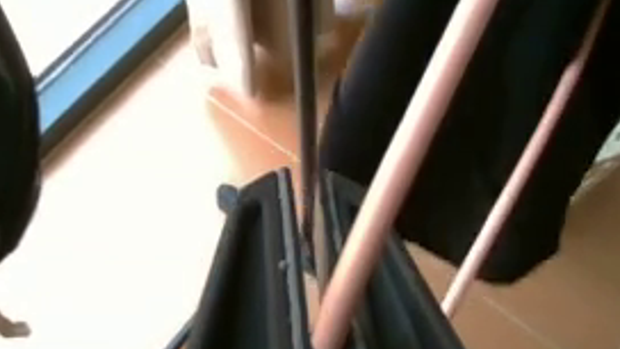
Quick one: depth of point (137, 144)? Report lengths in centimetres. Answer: 136.4 cm from the camera.
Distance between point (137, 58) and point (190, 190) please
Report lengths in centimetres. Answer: My estimate is 27.9 cm.
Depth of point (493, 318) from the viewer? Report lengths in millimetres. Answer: About 1231 mm from the camera.
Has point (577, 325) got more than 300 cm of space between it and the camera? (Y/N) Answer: N.
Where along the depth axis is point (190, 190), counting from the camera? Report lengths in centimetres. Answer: Roughly 132.8 cm.
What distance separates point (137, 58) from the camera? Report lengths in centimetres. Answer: The camera is 140.3 cm from point (137, 58).
